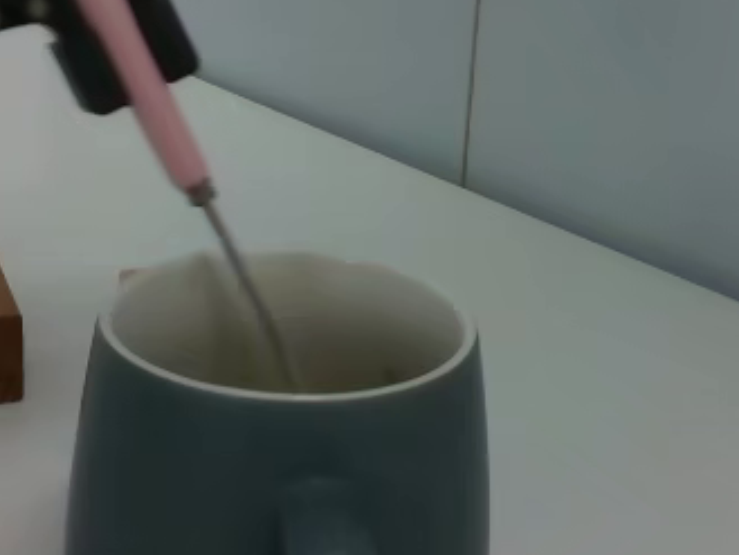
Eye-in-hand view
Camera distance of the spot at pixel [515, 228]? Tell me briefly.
Its depth is about 24.1 in.
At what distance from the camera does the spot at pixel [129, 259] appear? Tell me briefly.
21.3 in from the camera.
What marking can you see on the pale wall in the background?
A thin, dark, nearly vertical line runs down the wall like a seam.
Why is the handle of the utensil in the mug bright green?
It isn't green; it's pink.
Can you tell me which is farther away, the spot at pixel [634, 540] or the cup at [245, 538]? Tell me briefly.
The spot at pixel [634, 540] is deeper.
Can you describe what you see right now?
A pink-handled utensil with a thin metal stem reaches into a dark blue-grey mug on a white surface, with a pale wall behind and part of a brown object at the left edge.
